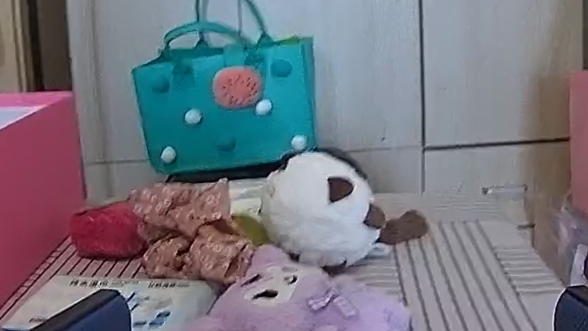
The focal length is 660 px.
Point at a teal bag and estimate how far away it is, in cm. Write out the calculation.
Position in the image: (217, 105)
Opposite edges: (132, 74), (313, 63)
Size in pixels = √((313 - 132)² + (74 - 63)²) = 181 px
True size ≈ 29.6 cm
Distance = focal length × true size / size in pixels = 660 × 29.6 / 181 = 107.9 cm
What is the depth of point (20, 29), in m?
1.291
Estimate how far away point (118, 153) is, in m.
1.247
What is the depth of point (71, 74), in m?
1.222
